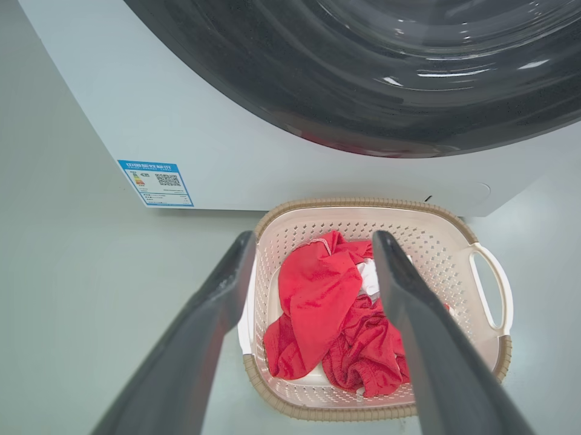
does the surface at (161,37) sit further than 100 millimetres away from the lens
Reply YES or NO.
YES.
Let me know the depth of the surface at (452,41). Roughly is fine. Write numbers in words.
Two hundred forty-eight millimetres.
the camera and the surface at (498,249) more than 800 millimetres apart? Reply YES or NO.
NO.
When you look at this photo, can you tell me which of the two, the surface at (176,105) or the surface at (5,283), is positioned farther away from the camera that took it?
The surface at (5,283).
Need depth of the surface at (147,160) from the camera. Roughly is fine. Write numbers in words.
Three hundred seventy-six millimetres.
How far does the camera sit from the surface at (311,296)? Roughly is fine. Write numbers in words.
Three hundred ninety-three millimetres.
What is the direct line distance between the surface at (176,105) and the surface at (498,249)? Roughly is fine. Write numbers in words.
Six hundred twenty-two millimetres.
